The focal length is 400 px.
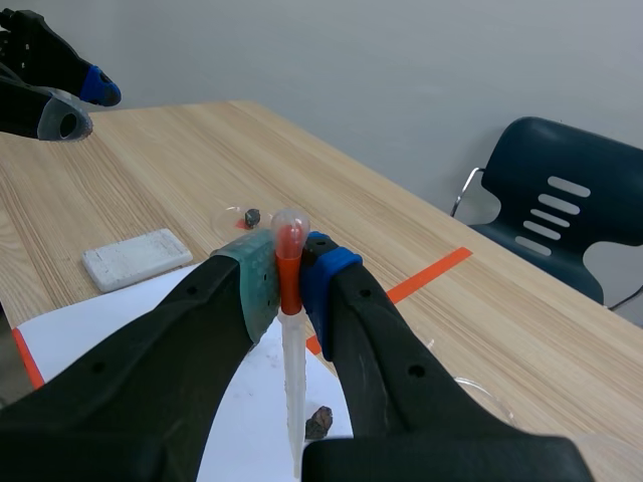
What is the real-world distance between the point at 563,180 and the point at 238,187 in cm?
93.0

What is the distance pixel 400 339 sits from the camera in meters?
0.07

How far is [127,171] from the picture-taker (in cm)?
60.3

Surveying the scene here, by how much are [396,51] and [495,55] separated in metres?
0.27

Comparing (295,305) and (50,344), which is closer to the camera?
(295,305)

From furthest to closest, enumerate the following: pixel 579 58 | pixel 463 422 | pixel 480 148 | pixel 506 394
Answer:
1. pixel 480 148
2. pixel 579 58
3. pixel 506 394
4. pixel 463 422

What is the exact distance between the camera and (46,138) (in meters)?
0.24

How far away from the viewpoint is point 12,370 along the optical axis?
33.3 cm

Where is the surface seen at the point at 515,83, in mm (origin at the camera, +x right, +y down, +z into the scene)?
(524, -433, 1085)

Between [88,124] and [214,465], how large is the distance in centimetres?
25.7

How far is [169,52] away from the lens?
49.03 inches

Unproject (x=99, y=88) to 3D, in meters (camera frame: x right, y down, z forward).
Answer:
(-0.191, -0.126, 0.325)

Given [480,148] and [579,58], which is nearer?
[579,58]

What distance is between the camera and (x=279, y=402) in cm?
34.3

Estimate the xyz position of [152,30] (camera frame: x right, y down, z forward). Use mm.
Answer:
(-551, -654, 1218)

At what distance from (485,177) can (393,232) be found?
0.69m

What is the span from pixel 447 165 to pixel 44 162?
107.1cm

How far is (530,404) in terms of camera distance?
0.39 m

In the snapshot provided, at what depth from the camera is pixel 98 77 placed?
323 mm

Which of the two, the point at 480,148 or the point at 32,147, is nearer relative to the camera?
the point at 32,147

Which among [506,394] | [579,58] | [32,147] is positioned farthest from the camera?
[579,58]

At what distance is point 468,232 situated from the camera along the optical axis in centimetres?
64.5

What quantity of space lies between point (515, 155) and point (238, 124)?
2.508 feet
